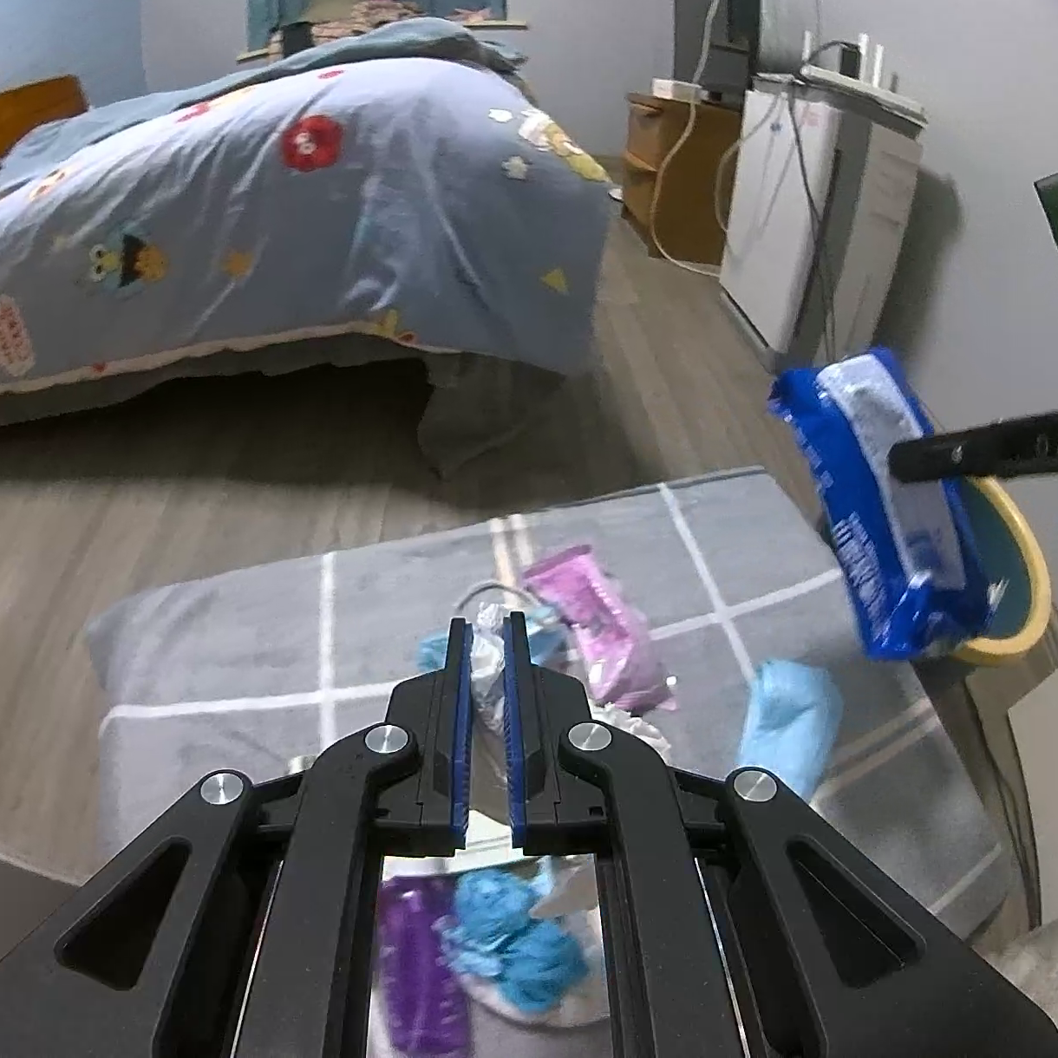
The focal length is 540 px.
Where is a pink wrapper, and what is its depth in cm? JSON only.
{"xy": [595, 624], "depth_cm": 29.9}
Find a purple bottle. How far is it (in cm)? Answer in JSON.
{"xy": [417, 953], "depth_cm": 16.4}
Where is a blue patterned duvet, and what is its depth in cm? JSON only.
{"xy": [248, 225], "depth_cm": 54.7}
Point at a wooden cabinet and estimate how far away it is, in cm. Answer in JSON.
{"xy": [673, 173], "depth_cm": 123.2}
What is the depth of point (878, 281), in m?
0.778
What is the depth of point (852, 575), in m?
0.185
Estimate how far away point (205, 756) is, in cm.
24.9
